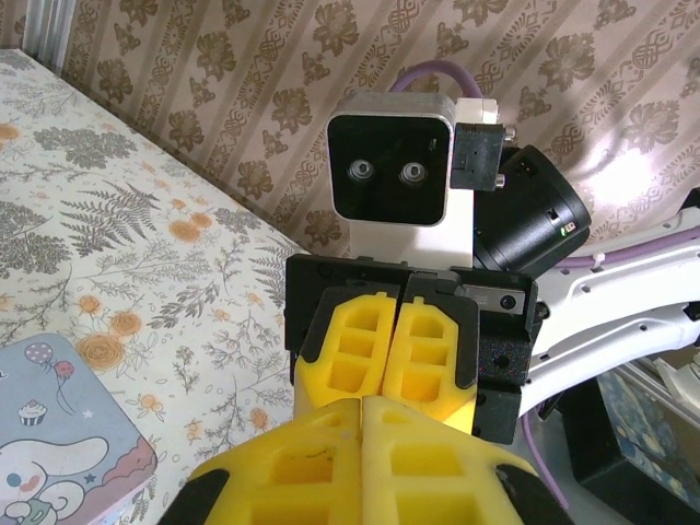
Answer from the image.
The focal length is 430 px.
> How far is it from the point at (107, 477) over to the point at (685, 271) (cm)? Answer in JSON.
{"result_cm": 41.9}
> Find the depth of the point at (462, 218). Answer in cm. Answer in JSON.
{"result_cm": 16.8}
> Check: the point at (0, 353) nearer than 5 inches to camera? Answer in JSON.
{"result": false}
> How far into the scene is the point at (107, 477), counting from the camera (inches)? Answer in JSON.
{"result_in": 10.2}
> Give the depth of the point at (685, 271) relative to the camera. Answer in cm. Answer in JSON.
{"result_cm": 31.1}
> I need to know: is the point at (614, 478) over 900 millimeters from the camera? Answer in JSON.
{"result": false}
